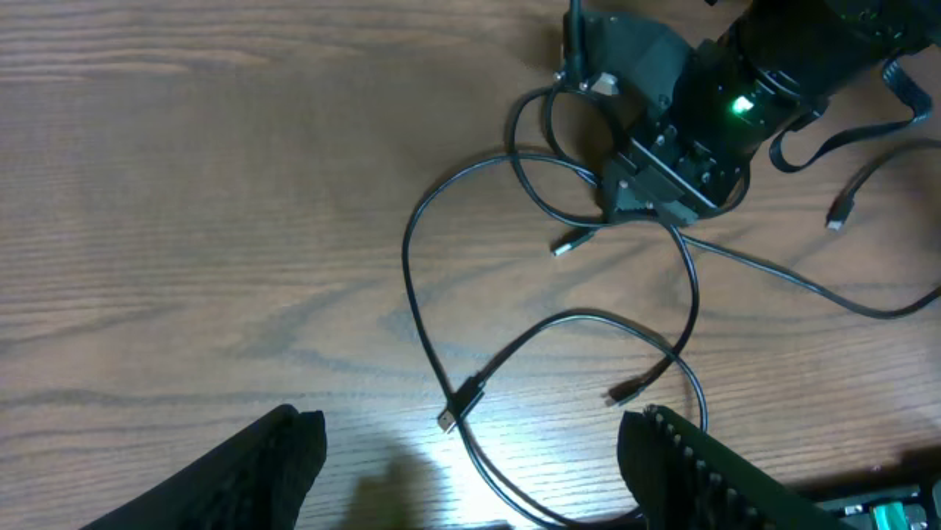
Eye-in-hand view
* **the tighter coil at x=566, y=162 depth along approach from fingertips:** 30.5 cm
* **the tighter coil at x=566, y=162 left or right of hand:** right
